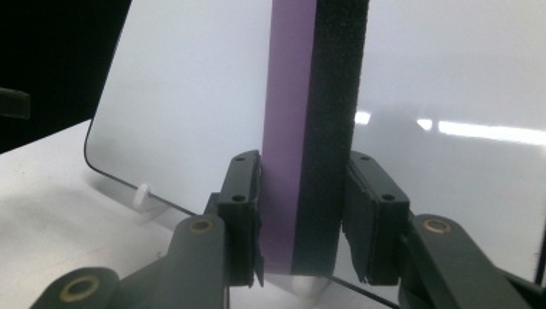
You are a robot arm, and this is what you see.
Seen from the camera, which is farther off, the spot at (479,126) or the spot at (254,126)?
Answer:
The spot at (254,126) sits farther back.
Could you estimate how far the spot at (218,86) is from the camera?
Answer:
Estimated at 26.0 cm.
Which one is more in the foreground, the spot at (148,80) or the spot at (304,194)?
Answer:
The spot at (304,194) is in front.
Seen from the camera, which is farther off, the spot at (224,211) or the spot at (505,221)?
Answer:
The spot at (505,221) sits farther back.
